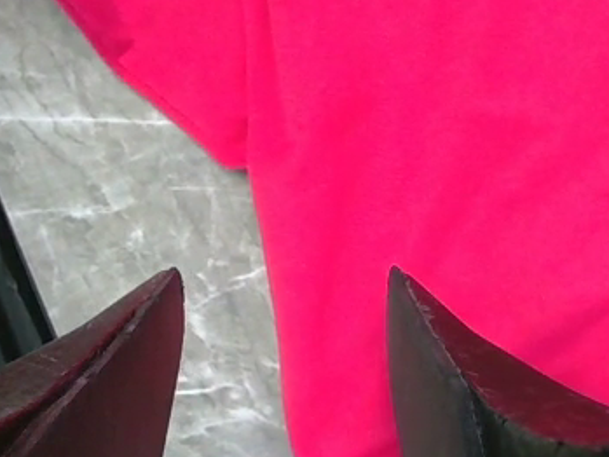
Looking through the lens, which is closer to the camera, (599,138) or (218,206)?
(599,138)

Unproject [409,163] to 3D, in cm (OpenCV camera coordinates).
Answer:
(3.6, -2.3, 23.5)

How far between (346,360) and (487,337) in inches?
1.97

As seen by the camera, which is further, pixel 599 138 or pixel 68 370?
pixel 599 138

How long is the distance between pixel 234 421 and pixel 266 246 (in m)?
0.078

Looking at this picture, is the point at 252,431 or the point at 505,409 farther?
the point at 252,431

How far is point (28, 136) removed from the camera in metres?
0.263

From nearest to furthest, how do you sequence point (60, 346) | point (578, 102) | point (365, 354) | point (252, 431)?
point (60, 346) < point (578, 102) < point (365, 354) < point (252, 431)

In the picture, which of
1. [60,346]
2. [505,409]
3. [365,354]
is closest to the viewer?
[505,409]

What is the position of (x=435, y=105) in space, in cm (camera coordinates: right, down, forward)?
(4.4, -4.2, 23.1)

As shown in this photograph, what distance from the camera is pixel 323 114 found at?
23.2cm

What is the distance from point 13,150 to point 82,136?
0.030 metres

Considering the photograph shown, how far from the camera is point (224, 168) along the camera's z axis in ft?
0.826

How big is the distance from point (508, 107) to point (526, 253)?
1.98 inches

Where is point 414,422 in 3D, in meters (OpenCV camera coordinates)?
(0.017, 0.031, 0.109)

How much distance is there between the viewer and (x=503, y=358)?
9.8cm

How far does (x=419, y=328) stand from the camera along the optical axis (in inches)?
4.27

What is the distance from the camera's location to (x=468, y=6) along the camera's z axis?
0.735 feet

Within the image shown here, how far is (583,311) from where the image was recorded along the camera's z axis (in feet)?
0.773

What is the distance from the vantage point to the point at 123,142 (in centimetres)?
25.7

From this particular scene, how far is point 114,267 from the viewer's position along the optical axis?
26.6 cm

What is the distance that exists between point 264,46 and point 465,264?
10.3cm

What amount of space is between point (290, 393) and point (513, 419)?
7.02 inches
